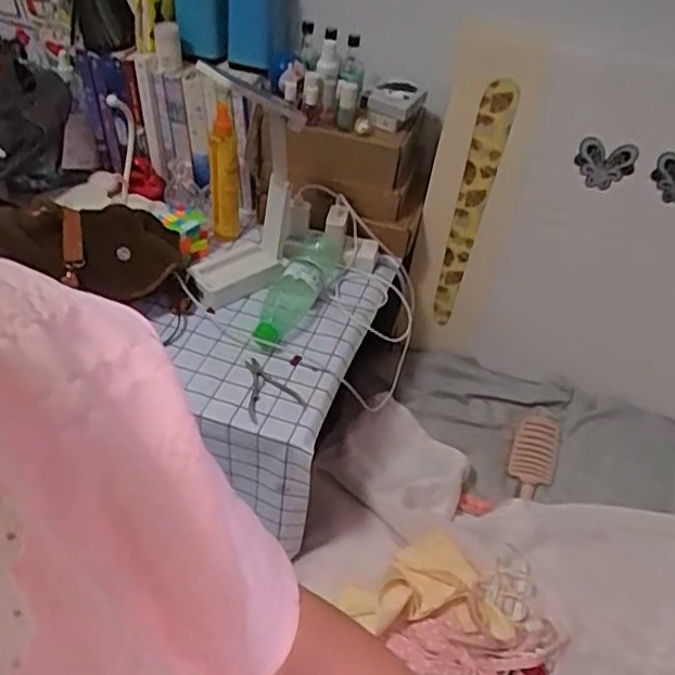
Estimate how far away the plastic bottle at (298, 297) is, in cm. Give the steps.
Edges: (336, 240), (257, 343)
Real size ~ 19.6 cm
Apparent size = sqrt((336 - 257)**2 + (343 - 240)**2) = 130 px
Focal length ~ 680 px
Depth = focal length * real size / apparent size = 680 * 19.6 / 130 = 102.5 cm
